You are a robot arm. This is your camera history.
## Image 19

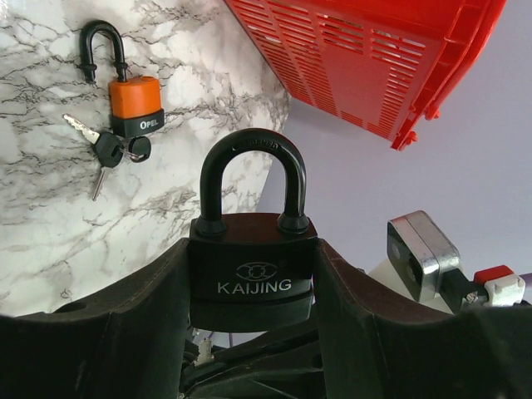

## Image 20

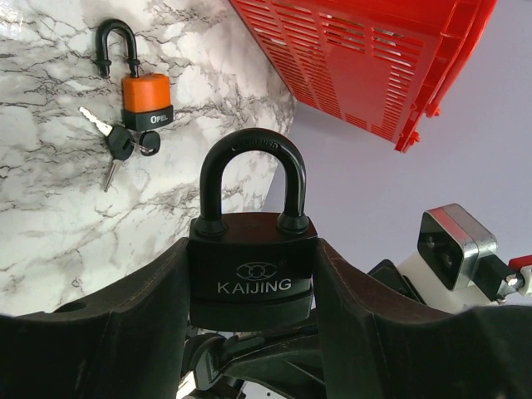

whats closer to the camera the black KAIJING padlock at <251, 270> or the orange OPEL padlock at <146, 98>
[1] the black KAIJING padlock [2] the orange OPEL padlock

[1]

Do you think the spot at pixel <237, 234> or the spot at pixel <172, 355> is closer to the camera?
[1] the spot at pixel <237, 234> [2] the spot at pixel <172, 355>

[2]

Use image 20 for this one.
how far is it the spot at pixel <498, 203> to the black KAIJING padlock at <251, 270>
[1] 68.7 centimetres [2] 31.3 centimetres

[1]

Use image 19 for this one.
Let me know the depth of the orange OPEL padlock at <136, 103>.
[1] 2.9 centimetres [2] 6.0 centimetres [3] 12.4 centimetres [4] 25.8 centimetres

[4]

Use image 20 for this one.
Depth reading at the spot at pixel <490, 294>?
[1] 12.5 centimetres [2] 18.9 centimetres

[2]

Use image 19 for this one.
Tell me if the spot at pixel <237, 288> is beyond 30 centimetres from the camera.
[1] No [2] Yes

[1]

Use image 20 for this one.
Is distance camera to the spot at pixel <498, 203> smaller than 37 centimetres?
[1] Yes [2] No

[2]

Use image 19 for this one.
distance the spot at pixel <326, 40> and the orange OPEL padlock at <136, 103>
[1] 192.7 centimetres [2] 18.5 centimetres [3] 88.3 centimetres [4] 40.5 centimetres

[2]

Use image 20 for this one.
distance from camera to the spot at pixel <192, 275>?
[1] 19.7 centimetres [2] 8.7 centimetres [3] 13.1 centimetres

[3]

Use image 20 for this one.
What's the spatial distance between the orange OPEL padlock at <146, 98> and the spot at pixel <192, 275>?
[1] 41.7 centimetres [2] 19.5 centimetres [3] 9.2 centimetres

[2]

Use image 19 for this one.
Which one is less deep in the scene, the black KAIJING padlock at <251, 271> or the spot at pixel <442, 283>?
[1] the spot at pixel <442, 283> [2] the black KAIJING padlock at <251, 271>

[2]

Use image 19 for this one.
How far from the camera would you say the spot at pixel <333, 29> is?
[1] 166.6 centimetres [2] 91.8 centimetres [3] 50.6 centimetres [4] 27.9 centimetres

[4]

